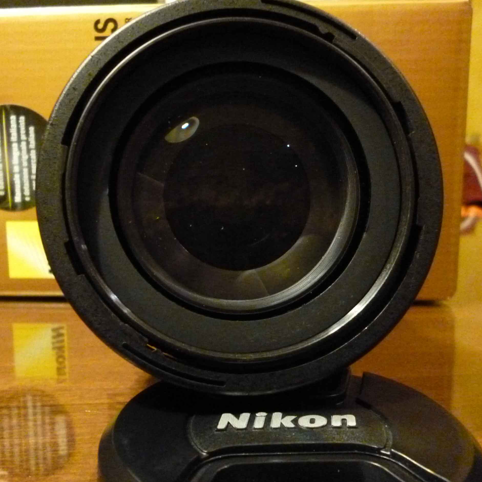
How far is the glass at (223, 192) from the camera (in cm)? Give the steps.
Edges: (115, 192), (361, 192)
Real size ≈ 5.5 cm
Size in the image = 361 − 115 = 246 px
Focal length ≈ 530 px
Distance from the camera = focal length × real size / size in the image = 530 × 5.5 / 246 = 11.8 cm
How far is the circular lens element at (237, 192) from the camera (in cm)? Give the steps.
Edges: (115, 192), (360, 192)
Real size ≈ 5.5 cm
Size in the image = 360 − 115 = 245 px
Distance from the camera = focal length × real size / size in the image = 530 × 5.5 / 245 = 11.9 cm
